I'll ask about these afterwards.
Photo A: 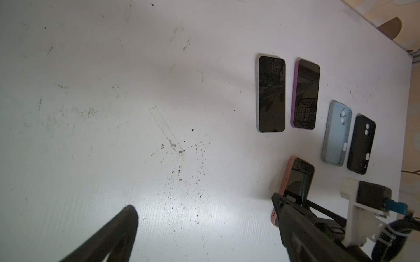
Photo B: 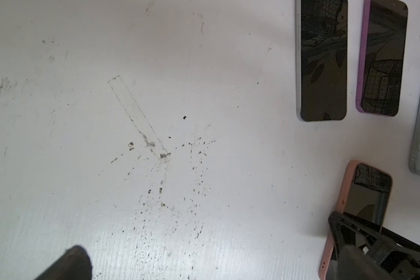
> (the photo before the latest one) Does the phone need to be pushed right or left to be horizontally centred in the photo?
Left
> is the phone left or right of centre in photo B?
Right
